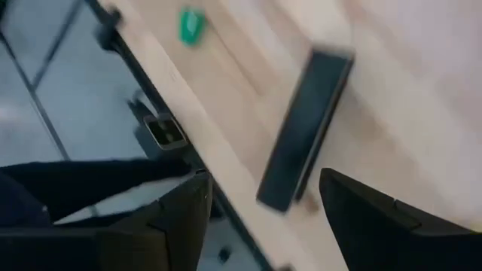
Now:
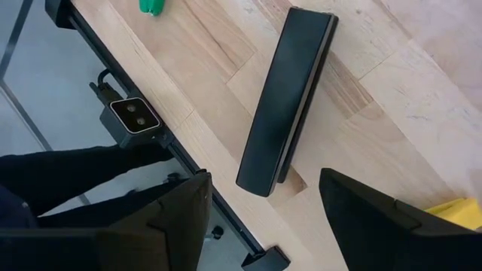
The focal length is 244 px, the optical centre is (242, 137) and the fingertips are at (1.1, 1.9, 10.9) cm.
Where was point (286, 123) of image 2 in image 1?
[305, 146]
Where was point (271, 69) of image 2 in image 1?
[294, 99]
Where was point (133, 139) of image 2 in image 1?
[162, 154]
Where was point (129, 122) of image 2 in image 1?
[161, 138]
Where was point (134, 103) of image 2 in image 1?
[165, 121]
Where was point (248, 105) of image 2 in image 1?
[271, 129]
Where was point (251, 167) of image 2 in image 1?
[272, 183]
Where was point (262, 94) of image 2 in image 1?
[284, 121]
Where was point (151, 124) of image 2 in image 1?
[178, 142]
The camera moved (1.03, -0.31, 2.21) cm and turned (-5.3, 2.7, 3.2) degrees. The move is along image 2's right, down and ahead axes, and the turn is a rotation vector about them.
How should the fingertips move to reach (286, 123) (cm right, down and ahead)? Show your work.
Match in image 1: (305, 146)
Lens distortion: small
Without the rotation = (305, 146) rotated by (5.3, -2.7, -3.2) degrees = (293, 120)
Shift in x = 293 - 286 = 7 px, too small to triangulate
Depth by eye ≈ 17.7 cm
Right of the camera = (x - centre x) · depth / focal length = (286 - 242) · 17.7 / 244 = 3.2 cm
Down from the camera = (y - centre y) · depth / focal length = (123 - 137) · 17.7 / 244 = -1.0 cm
Offset = (right, down, depth) - fingertips = (3.2, -1.0, 17.7) - (1.1, 1.9, 10.9) = (2.1, -2.9, 6.8) cm
Between the fingers? no
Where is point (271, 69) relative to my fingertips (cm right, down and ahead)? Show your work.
Match in image 1: (294, 99)
Lens distortion: small
Without the rotation = (294, 99) rotated by (5.3, -2.7, -3.2) degrees = (280, 73)
Shift in x = 280 - 271 = 9 px, too small to triangulate
Depth by eye ≈ 17.8 cm
Right of the camera = (x - centre x) · depth / focal length = (271 - 242) · 17.8 / 244 = 2.1 cm
Down from the camera = (y - centre y) · depth / focal length = (69 - 137) · 17.8 / 244 = -5.0 cm
Offset = (right, down, depth) - fingertips = (2.1, -5.0, 17.8) - (1.1, 1.9, 10.9) = (1.0, -6.9, 6.9) cm
Between the fingers? no
